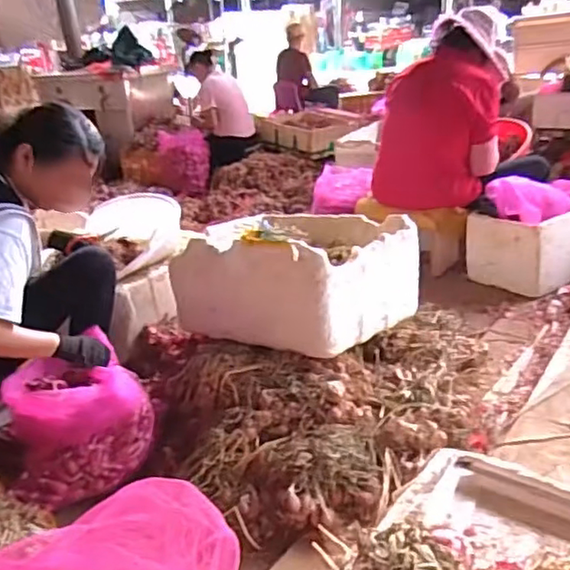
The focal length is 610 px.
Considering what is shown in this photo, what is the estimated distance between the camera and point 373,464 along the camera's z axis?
1254 millimetres

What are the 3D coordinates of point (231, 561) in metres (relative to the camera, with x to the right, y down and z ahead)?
(-0.042, 0.219, 0.474)

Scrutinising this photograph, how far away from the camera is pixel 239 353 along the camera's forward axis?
1511 millimetres

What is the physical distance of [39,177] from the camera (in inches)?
54.64

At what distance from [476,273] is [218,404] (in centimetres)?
125.3

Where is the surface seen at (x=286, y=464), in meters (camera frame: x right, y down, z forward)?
(0.003, 0.365, 1.228)

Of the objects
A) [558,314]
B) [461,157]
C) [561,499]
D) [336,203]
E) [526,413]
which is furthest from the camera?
[336,203]

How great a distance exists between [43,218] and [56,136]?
143.8 centimetres

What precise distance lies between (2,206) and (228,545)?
1.042m

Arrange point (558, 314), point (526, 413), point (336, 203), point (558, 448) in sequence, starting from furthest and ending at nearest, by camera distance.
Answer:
point (336, 203) → point (558, 314) → point (526, 413) → point (558, 448)

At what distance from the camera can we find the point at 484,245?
2183mm

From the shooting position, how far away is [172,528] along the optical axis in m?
0.522

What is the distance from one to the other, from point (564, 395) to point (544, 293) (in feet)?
2.309

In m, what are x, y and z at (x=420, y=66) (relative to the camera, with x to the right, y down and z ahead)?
(0.482, -0.772, 2.192)

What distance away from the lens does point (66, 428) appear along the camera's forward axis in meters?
1.310

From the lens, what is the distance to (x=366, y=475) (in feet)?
4.033

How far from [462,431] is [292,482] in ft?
1.400

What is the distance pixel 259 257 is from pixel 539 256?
1.085 metres

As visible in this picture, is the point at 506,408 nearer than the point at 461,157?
Yes

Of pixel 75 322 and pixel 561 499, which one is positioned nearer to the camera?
pixel 561 499

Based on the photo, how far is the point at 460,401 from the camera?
4.806 feet

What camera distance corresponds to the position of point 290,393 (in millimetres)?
1405

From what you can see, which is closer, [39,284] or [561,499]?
[561,499]
